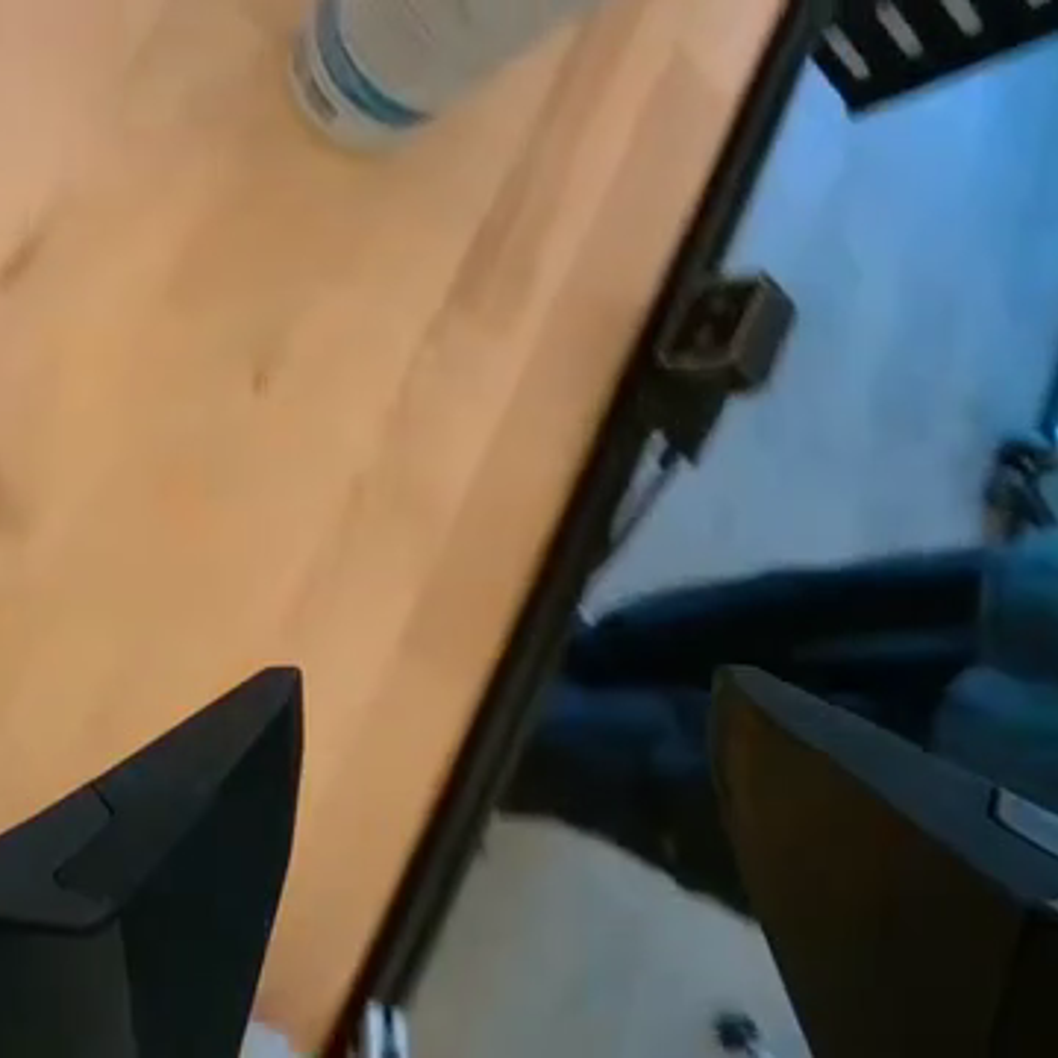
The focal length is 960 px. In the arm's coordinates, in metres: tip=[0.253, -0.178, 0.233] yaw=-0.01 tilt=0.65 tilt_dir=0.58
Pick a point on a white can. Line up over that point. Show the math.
White can: pixel (395, 57)
Where the gripper would land: (53, 596)
Offset right in the picture ≈ 0.087 m
Offset up in the picture ≈ 0.169 m
Picture right, in the arm's axes = (cos(yaw), sin(yaw)) = (cos(-0.01), sin(-0.01)) = (1.000, -0.010)
Picture up, in the arm's axes = (-sin(yaw), cos(yaw)) = (0.010, 1.000)
Move = offset right × picture right + offset up × picture up = 0.087 × (1.000, -0.010) + 0.169 × (0.010, 1.000) = (0.089, 0.168) m
Goal = tip + move = (0.253, -0.178) + (0.089, 0.168) = (0.342, -0.010) m
Length of the move = √(0.089² + 0.168²) = 0.190 m
Lined up before the move (within 0.02 m)? 0.190 ≥ 0.02, so no
